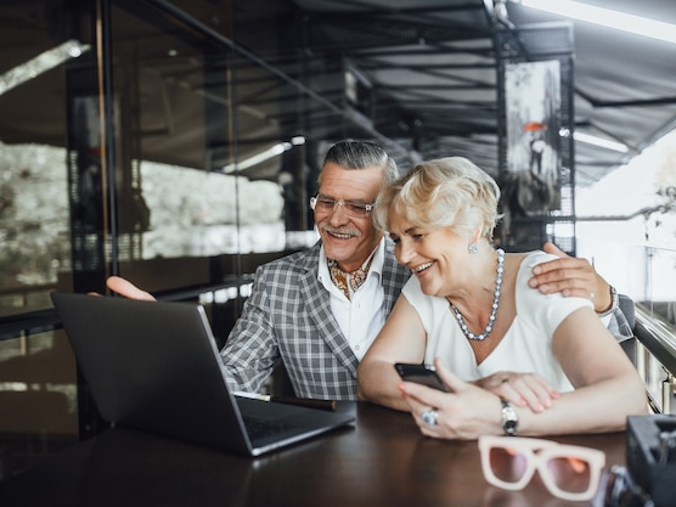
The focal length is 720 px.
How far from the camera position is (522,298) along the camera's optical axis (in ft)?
6.08

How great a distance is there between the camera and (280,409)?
1607 millimetres

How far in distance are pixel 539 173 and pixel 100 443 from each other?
5710 mm

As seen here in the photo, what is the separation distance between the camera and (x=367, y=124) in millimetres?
9408

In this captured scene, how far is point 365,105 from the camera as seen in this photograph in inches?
362

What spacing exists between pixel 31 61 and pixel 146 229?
114 centimetres

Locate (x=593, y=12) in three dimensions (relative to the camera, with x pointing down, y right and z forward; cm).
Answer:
(-217, 231, 646)

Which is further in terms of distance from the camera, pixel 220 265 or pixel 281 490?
pixel 220 265

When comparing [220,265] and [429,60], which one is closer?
[220,265]

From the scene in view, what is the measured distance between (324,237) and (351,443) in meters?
1.00

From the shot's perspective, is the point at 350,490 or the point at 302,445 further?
the point at 302,445

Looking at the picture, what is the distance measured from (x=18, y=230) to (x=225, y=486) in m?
2.14

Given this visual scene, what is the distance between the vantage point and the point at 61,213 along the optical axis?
3.24 meters

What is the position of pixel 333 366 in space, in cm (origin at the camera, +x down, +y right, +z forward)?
(37, -1, 233)

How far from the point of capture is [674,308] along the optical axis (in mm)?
2958

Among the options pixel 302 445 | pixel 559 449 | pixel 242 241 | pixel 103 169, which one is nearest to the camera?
pixel 559 449

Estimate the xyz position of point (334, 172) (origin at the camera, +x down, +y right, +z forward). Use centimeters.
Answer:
(-26, -1, 231)

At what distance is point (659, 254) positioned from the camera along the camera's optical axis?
3.61m

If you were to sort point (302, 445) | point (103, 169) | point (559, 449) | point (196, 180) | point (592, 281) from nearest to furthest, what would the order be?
point (559, 449)
point (302, 445)
point (592, 281)
point (103, 169)
point (196, 180)

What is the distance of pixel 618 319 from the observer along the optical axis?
2.09 meters

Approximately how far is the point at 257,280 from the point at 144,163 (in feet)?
5.93

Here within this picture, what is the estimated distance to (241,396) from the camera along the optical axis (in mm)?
1731

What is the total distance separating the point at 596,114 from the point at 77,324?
997 centimetres
